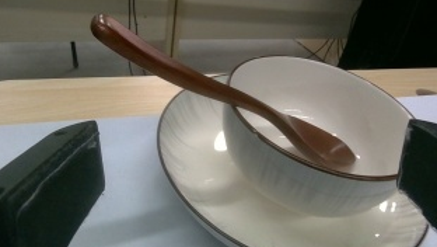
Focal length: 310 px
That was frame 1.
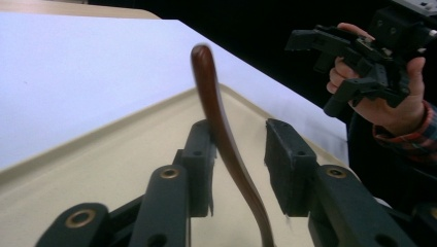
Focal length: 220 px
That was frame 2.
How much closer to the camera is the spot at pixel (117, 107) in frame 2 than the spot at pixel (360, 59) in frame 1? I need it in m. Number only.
1.189

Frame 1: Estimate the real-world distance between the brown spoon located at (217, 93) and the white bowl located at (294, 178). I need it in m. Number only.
0.053

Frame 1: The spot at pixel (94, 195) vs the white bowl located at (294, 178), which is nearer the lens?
spot at pixel (94, 195)

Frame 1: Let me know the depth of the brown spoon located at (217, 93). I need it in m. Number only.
0.144

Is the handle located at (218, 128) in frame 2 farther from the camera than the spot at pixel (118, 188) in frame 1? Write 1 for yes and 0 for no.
0

